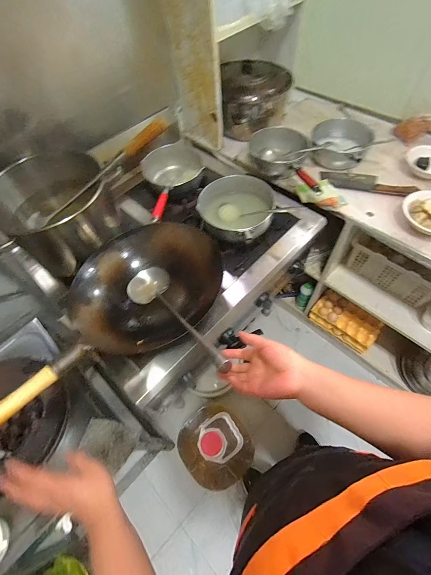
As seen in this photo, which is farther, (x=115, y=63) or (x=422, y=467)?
(x=115, y=63)

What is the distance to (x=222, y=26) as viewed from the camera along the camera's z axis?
2.574ft

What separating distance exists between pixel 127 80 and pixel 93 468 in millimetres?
1142

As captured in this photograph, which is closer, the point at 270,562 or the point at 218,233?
the point at 270,562

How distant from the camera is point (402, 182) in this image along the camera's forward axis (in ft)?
2.869

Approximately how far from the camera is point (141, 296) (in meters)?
0.684

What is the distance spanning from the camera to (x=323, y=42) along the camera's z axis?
3.983 feet

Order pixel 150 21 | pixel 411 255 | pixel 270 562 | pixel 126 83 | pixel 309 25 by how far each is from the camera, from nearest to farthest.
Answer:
pixel 270 562 < pixel 411 255 < pixel 150 21 < pixel 126 83 < pixel 309 25

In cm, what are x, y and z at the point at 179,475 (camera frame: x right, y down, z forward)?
(-14.7, 75.9, 110.3)

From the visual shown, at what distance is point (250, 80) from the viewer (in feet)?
2.993

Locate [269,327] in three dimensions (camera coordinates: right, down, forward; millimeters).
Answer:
(277, 207, 1404)

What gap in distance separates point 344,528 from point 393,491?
47 mm

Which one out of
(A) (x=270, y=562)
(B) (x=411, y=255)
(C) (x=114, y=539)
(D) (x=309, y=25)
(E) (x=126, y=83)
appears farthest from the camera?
(D) (x=309, y=25)

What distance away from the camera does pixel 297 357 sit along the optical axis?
0.388 metres

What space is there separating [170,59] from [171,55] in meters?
0.012

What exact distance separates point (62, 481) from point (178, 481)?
2.927ft

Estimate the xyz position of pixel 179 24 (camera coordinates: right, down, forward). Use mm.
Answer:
(-108, -774, 807)

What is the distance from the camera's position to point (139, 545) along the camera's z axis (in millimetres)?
362

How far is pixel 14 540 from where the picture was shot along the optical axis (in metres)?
0.590

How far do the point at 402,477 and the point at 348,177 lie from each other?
2.933 ft

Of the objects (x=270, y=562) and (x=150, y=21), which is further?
(x=150, y=21)

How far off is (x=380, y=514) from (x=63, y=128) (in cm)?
109.4

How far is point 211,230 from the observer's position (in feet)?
2.478
